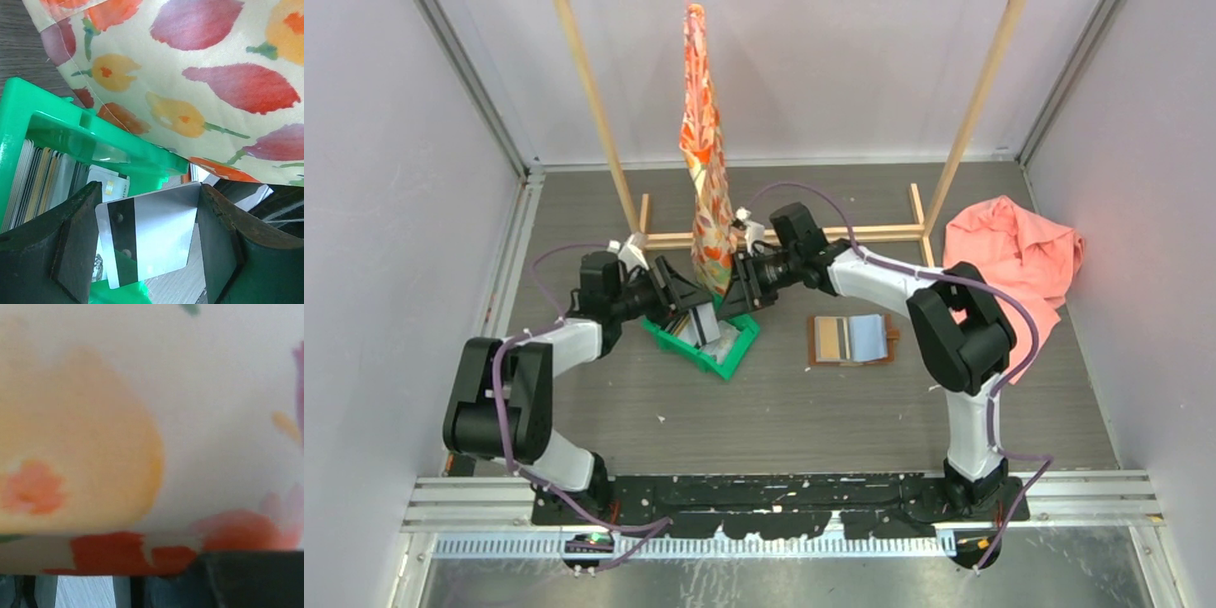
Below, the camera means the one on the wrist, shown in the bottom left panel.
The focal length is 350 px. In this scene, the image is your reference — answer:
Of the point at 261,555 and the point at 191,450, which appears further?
the point at 191,450

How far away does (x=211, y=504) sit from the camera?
6.6 cm

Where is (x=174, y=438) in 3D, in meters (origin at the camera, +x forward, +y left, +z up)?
(0.059, -0.003, 0.003)

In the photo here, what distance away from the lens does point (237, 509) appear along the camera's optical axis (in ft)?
0.223

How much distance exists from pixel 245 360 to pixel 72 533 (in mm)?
41

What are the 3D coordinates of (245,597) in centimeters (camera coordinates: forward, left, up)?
(3.4, -0.8, -1.3)

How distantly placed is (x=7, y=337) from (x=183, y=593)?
0.041 m

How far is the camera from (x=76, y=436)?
2.16 inches

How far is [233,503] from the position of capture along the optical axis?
0.067 metres

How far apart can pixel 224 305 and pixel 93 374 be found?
2.2 cm

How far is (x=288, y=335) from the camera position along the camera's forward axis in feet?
0.199

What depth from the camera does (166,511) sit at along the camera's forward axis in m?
0.064

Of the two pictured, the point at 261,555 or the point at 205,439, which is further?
the point at 205,439

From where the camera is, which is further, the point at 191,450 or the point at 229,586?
the point at 191,450

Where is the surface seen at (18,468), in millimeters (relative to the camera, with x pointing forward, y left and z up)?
(53, 21, -2)

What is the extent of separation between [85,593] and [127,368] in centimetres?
30.4

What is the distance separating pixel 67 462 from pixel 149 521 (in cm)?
1.9

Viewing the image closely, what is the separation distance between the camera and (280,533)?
0.075 metres

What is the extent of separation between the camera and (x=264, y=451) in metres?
0.066

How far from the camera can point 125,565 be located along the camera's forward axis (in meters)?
0.069
